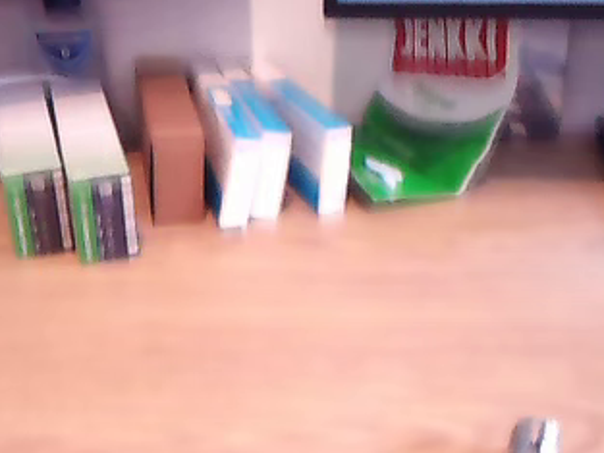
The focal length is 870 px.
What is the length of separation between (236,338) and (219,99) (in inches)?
7.52

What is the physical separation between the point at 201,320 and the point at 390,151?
0.711ft

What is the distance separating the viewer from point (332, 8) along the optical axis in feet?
1.568

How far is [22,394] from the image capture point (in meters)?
0.351

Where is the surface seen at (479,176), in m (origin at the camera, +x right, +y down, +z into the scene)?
(0.111, -0.031, 0.565)

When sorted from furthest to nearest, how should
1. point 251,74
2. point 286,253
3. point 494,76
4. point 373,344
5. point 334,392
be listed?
1. point 251,74
2. point 494,76
3. point 286,253
4. point 373,344
5. point 334,392

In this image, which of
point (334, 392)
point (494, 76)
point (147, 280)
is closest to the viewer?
point (334, 392)

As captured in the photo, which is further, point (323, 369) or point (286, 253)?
point (286, 253)

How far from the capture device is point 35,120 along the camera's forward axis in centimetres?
49.8

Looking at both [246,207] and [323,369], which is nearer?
[323,369]

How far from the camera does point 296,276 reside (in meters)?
0.446

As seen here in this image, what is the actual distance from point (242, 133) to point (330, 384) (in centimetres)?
17.4

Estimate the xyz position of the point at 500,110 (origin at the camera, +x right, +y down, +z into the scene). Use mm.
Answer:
(114, -66, 526)

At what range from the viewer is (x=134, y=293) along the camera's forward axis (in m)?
0.427

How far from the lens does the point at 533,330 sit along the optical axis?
1.324 ft

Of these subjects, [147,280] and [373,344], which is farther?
[147,280]

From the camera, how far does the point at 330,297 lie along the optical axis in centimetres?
42.7

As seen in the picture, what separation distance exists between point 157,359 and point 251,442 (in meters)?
0.071

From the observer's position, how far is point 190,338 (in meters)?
0.392

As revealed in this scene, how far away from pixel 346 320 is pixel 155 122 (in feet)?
0.547

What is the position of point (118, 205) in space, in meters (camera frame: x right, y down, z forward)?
(-0.093, -0.011, 0.442)

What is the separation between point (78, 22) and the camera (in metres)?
0.577

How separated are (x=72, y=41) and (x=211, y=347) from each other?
28.1 centimetres
